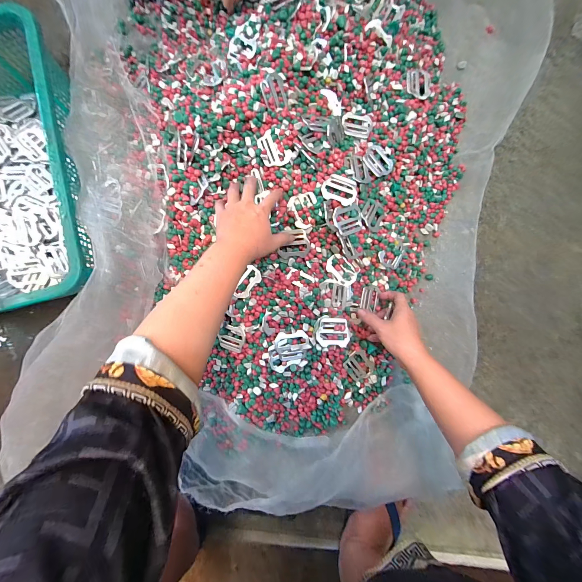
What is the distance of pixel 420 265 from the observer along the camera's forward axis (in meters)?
0.50

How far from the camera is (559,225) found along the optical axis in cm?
52.5

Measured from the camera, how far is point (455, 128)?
524mm

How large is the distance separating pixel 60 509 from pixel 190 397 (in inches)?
3.95

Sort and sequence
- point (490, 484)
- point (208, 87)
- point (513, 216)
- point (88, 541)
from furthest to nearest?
1. point (513, 216)
2. point (208, 87)
3. point (490, 484)
4. point (88, 541)

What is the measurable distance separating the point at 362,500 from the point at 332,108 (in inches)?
26.35

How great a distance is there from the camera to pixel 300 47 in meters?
0.45

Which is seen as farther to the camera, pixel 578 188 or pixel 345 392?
pixel 578 188

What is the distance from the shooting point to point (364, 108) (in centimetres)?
49.9

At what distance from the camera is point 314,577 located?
0.61 meters

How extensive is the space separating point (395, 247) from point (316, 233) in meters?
0.14

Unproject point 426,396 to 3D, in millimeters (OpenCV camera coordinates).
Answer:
(177, 138, 344)

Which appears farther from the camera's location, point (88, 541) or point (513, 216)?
point (513, 216)

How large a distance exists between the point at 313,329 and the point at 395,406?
0.657 ft

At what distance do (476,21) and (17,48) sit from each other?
2.876 feet

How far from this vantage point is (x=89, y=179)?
45.7 centimetres

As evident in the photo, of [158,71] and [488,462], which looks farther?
[158,71]

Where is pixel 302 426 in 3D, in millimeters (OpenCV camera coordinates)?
(21, 249, 482)

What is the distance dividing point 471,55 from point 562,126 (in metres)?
0.23

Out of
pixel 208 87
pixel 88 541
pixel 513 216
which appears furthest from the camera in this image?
pixel 513 216

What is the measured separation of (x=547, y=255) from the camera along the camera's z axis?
1.710 feet

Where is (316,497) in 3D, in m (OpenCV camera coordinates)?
(0.039, 0.311, 0.396)

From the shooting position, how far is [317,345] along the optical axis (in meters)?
0.46
